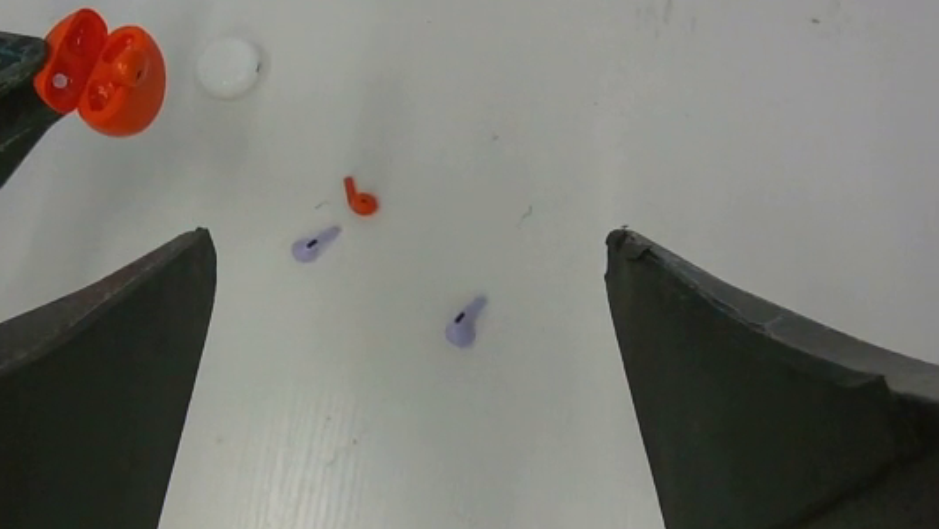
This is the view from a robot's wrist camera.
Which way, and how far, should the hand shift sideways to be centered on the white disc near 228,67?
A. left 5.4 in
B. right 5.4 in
A
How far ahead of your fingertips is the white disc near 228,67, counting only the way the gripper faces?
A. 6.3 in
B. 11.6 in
B
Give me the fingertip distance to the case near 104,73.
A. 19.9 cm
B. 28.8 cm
A
